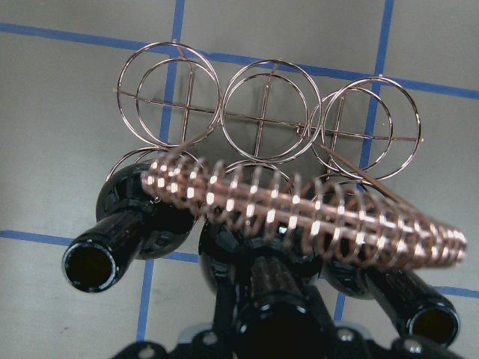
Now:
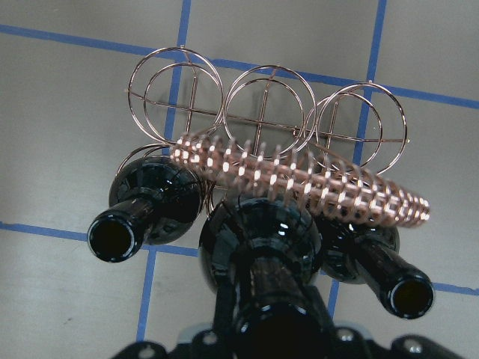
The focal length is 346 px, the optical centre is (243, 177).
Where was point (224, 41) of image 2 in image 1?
[221, 33]
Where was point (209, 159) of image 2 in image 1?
[190, 189]
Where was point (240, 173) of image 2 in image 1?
[228, 208]
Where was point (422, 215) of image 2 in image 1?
[459, 252]
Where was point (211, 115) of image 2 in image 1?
[209, 113]
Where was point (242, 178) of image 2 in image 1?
[231, 213]
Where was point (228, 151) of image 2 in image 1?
[213, 179]
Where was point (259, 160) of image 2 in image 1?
[253, 190]
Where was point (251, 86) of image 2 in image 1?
[251, 82]
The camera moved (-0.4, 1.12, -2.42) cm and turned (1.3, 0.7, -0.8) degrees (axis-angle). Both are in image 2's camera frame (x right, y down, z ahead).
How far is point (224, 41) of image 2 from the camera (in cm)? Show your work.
Same point in image 1: (221, 33)
Lens distortion: small
Without the rotation = (221, 33) rotated by (-1.3, -0.7, 0.8) degrees = (219, 42)
Shift in x = 219 - 224 = -5 px, too small to triangulate
Depth by eye ≈ 42.0 cm
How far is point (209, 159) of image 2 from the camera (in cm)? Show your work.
Same point in image 1: (190, 189)
Lens distortion: small
Without the rotation = (190, 189) rotated by (-1.3, -0.7, 0.8) degrees = (185, 196)
Shift in y = 196 - 159 = 37 px
Pixels from centre = 196 - 177 = 19 px
Depth = (focal length × move down - pixels from centre × move ahead) / shift = (346 × 1.12 - 19 × (-2.42)) / 37 = (387.52 - (-45.98)) / 37 = 433.5 / 37 = 11.7 cm
